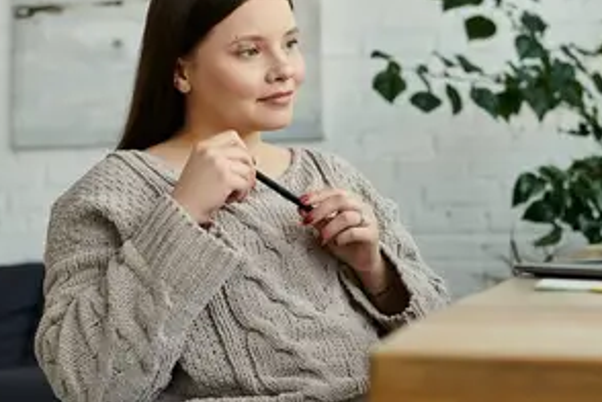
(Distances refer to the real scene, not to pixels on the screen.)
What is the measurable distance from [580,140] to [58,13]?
5.72 ft

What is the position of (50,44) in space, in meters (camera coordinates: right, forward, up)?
(-0.82, 4.26, 0.51)

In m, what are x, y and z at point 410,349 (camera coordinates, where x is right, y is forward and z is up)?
(0.05, 0.56, -0.07)

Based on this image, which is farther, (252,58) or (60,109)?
(60,109)

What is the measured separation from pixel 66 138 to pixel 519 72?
5.49 feet

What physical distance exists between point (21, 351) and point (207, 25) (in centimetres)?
258

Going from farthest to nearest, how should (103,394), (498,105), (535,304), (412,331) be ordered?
(498,105) > (103,394) > (535,304) > (412,331)

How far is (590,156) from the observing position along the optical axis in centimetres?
339

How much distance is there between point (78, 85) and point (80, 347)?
9.61ft

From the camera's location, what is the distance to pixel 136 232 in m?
1.41

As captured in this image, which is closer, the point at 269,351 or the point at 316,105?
the point at 269,351

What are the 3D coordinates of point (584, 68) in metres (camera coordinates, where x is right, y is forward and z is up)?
(0.75, 3.40, 0.35)

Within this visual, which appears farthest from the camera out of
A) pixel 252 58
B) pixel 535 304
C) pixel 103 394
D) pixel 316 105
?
pixel 316 105

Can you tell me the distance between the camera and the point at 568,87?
3.18 meters

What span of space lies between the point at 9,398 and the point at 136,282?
2254mm

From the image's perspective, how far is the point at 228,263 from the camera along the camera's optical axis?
1343 millimetres

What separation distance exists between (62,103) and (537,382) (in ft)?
12.6

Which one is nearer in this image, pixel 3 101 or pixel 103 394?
pixel 103 394

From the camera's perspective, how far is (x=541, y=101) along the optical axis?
3.17 m

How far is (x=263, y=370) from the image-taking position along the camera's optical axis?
1440 mm

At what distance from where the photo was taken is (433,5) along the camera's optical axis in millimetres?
3854

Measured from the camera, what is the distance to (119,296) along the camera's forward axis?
136 cm

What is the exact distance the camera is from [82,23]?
421 centimetres
